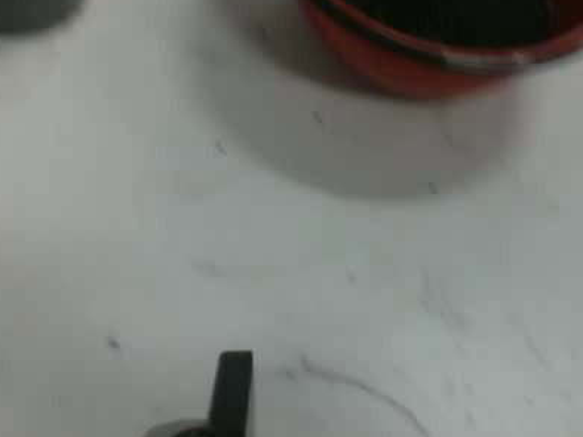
**Question:** Tell me how far it is between pixel (408, 384) and pixel (270, 31). Answer in centimeters. Leave out the unit.
**Answer:** 16.9

**Question:** Tell me how far it is between pixel (346, 42) and pixel (395, 172). Answer in centimeters. Leave out the unit.
**Answer:** 5.8

**Question:** Tell me how far it is between pixel (475, 120) and pixel (255, 270). Answer in centimeters. Leave out the unit.
**Answer:** 12.4

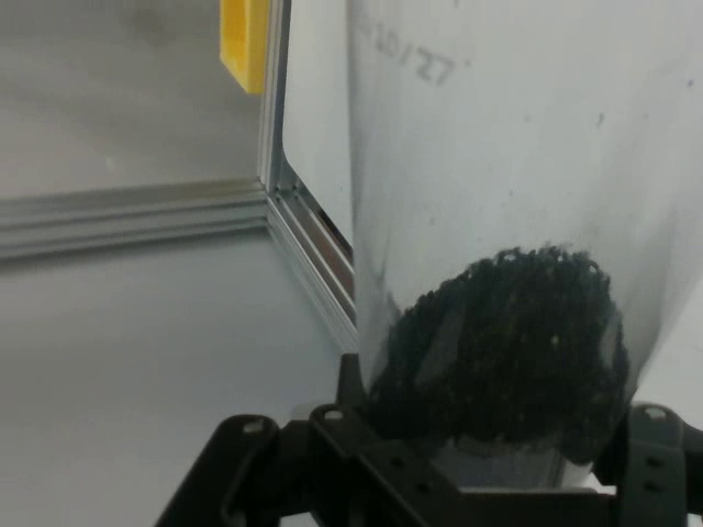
**Question:** Tell me how far it is between pixel (335, 160) and pixel (286, 309). Answer in centimeters. Leave out the unit.
**Answer:** 25.2

**Question:** Tell me how far it is between pixel (43, 116) and pixel (221, 365). Answer in centimeters. Leave out the unit.
**Answer:** 66.2

**Question:** Tell me how far it is between pixel (29, 323) and pixel (667, 365). Answer in centimeters. Leave out the unit.
**Answer:** 68.0

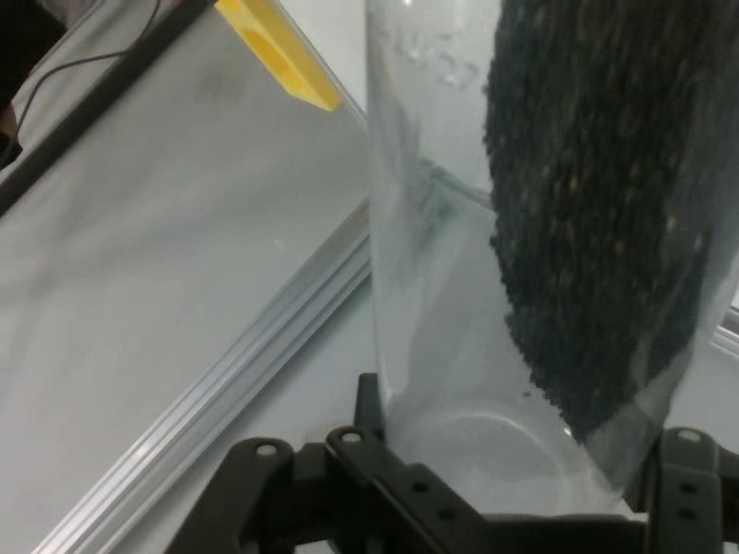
**Question:** Tell me how far it is between pixel (243, 60) and pixel (238, 211). Answer in centimeters. Leave out the unit.
**Answer:** 49.7

**Question:** Tell me how far it is between pixel (30, 334) and pixel (50, 401). Answer in centimeters. Leave out the unit.
**Answer:** 22.8

**Question:** Tell me how far it is between pixel (119, 260) and pixel (269, 206). Answer in centimeters. Leave out the unit.
**Answer:** 37.0

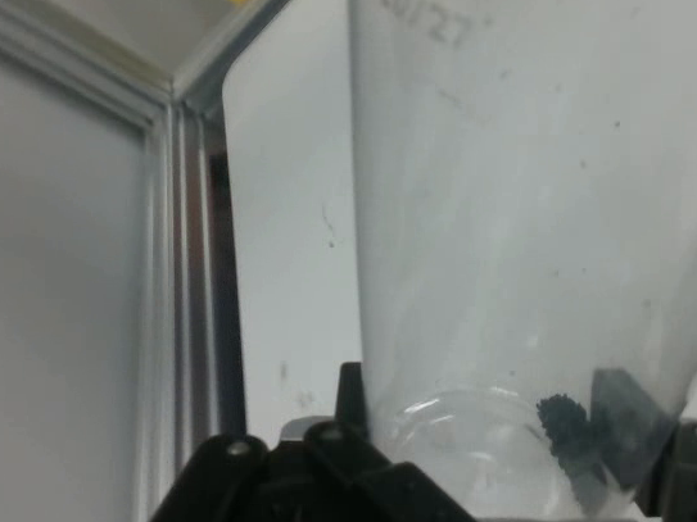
**Question:** Tell me how far it is between pixel (116, 159) and pixel (331, 319). Answer in centimeters. Leave out the unit.
**Answer:** 47.7

**Question:** Tell me how far it is between pixel (270, 175) and pixel (188, 440). Answer in centimeters. Leave out the unit.
**Answer:** 23.7

**Question:** Tell me how far it is between pixel (32, 178) and pixel (48, 494). Answer in centimeters. Leave out the unit.
**Answer:** 32.4

